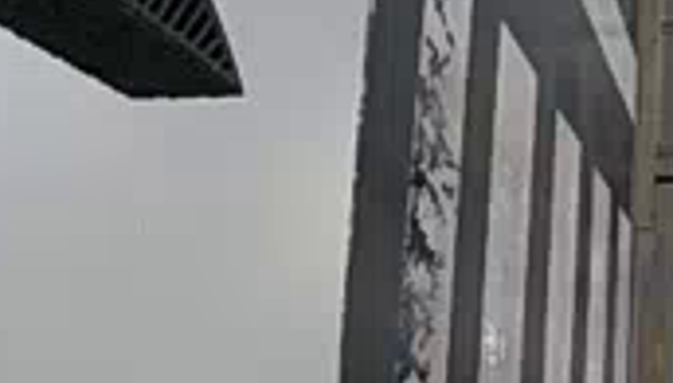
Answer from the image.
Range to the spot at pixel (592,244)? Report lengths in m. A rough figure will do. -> Approx. 5.0m
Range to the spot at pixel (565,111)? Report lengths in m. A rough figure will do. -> Approx. 4.4m
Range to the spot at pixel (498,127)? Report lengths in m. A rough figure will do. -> Approx. 3.4m
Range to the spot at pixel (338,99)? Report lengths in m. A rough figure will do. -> Approx. 0.7m
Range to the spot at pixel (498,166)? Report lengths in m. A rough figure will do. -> Approx. 3.4m
